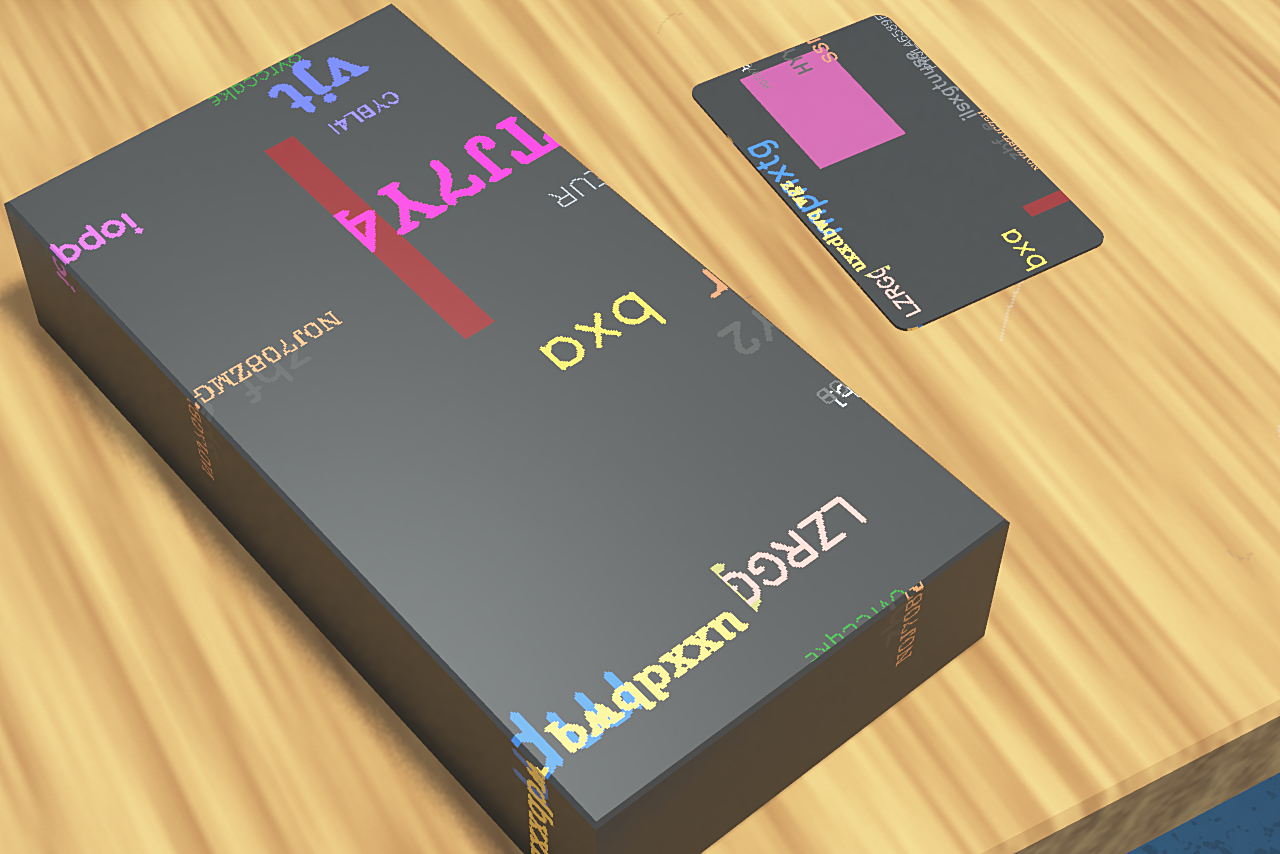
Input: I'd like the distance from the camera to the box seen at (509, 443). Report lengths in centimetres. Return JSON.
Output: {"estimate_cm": 40}
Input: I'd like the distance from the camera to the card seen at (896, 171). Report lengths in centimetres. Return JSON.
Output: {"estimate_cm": 49}
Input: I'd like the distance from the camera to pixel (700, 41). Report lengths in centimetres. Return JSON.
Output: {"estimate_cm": 52}
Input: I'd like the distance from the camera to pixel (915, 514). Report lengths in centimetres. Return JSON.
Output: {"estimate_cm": 39}
